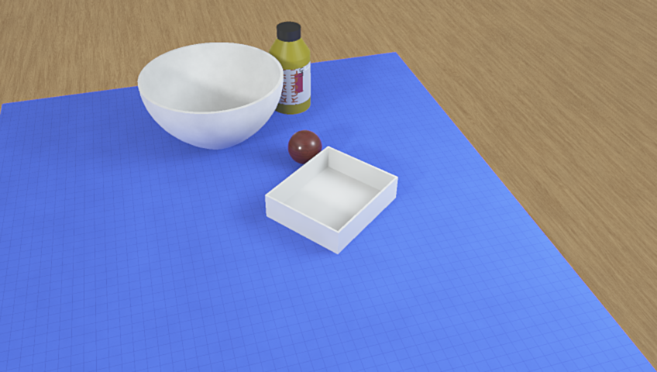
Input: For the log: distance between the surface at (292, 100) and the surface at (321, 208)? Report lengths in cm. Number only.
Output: 19.1
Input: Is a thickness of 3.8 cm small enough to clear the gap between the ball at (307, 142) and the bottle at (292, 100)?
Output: yes
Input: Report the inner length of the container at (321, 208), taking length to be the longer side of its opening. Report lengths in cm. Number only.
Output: 10.5
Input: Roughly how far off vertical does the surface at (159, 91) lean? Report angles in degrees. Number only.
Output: 25
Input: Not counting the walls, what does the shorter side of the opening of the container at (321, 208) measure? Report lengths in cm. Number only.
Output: 8.9
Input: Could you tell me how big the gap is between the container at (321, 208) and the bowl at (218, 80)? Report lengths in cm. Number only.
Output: 7.3
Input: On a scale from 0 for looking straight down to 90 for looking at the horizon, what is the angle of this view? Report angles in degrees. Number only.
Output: 51
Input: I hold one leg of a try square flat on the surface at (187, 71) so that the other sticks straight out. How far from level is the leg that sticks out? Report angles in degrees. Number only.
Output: 21
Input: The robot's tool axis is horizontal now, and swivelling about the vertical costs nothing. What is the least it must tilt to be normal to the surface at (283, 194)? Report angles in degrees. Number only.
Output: 0
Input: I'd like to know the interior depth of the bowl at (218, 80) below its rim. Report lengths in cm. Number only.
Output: 7.6
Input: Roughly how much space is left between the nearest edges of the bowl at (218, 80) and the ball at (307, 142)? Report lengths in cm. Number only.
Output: 3.4
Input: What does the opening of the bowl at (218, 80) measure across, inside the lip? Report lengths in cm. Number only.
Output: 15.8
